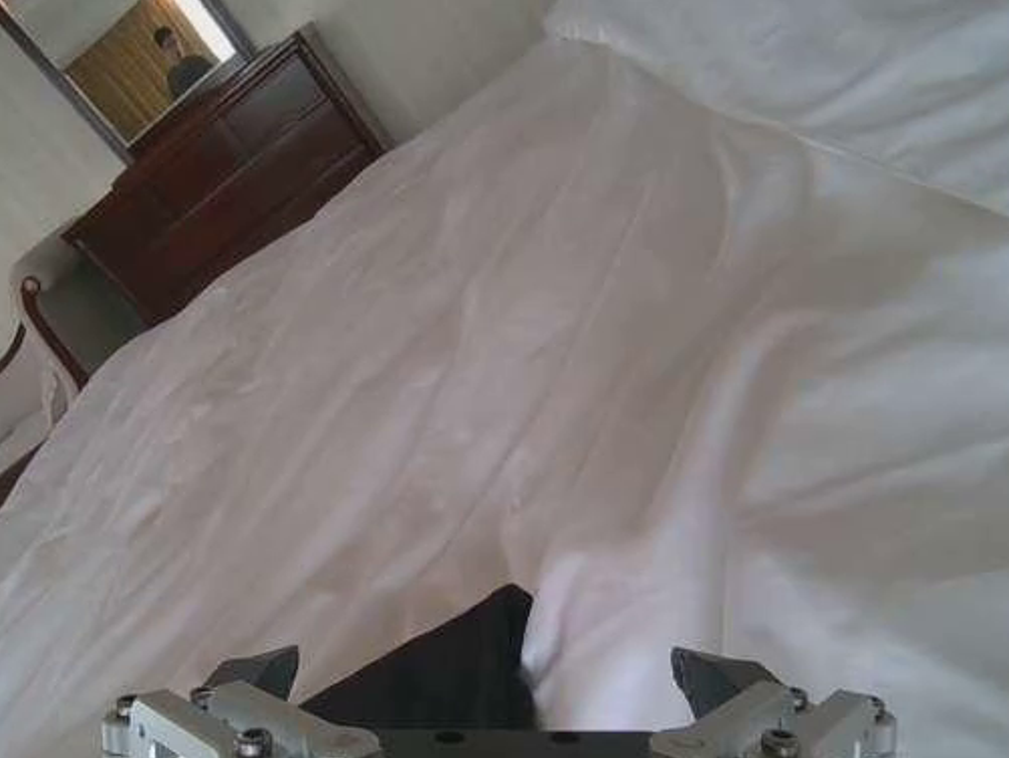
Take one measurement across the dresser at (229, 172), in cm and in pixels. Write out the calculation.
Real size: about 115.3 cm
Edge pixels: (109, 275), (341, 78)
Size in the image = sqrt((341 - 109)^2 + (275 - 78)^2) = 304 px
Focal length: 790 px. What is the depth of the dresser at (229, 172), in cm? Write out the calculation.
Depth = focal length * real size / size in the image = 790 * 115.3 / 304 = 299.6 cm
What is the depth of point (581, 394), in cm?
49.0
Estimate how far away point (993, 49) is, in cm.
41.1
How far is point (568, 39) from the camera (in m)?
1.24
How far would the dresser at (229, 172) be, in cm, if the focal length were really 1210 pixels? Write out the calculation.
Depth = focal length * real size / size in the image = 1210 * 115.3 / 304 = 458.9 cm
